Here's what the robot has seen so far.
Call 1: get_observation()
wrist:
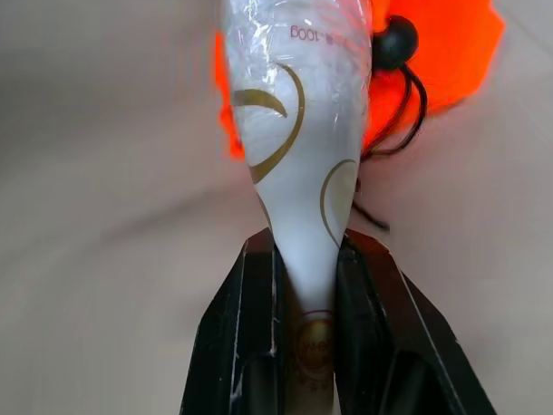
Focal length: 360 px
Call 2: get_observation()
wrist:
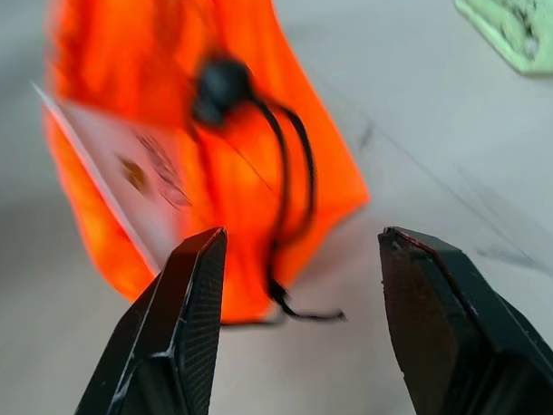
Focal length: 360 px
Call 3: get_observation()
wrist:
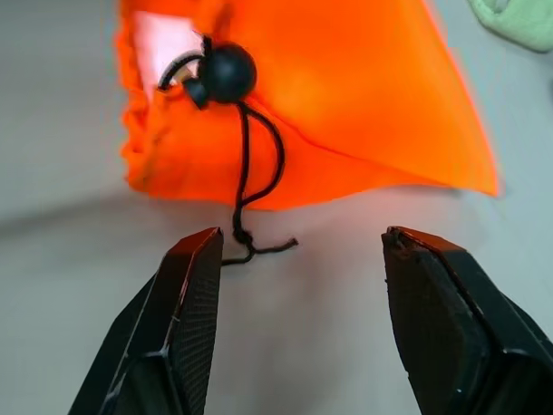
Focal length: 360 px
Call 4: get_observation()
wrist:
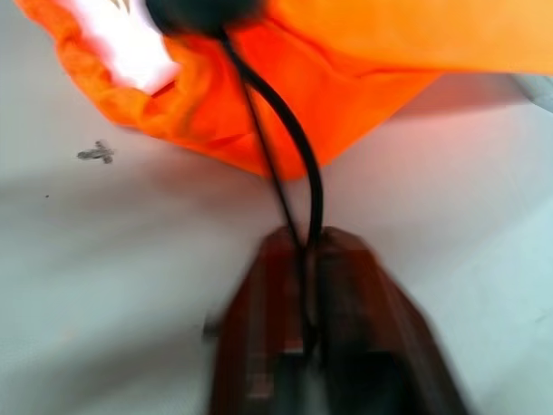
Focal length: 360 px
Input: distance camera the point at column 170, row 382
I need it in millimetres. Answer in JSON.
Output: {"result_mm": 79}
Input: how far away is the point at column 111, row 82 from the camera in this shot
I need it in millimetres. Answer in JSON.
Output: {"result_mm": 109}
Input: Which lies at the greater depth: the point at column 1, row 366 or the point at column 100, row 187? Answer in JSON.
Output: {"result": "point at column 100, row 187"}
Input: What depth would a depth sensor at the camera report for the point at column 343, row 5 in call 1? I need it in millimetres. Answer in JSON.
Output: {"result_mm": 88}
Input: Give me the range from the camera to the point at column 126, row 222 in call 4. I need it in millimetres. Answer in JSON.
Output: {"result_mm": 96}
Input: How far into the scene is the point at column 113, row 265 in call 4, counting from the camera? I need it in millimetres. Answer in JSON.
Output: {"result_mm": 90}
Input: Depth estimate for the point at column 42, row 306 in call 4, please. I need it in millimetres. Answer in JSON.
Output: {"result_mm": 81}
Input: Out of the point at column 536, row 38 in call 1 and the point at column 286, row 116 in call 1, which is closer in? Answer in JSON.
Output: {"result": "point at column 286, row 116 in call 1"}
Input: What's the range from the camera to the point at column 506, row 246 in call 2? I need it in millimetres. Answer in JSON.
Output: {"result_mm": 238}
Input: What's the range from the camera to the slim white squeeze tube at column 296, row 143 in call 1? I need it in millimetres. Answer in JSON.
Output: {"result_mm": 77}
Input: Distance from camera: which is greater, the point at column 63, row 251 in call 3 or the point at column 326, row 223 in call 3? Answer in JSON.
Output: {"result": "point at column 326, row 223 in call 3"}
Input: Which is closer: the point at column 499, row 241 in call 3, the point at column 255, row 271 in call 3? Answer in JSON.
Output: {"result": "point at column 255, row 271 in call 3"}
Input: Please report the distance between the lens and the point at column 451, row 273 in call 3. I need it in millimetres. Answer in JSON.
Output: {"result_mm": 70}
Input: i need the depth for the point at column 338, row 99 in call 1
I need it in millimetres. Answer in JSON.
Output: {"result_mm": 81}
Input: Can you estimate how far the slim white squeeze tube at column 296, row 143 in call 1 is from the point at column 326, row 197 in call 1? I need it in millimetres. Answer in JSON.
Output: {"result_mm": 13}
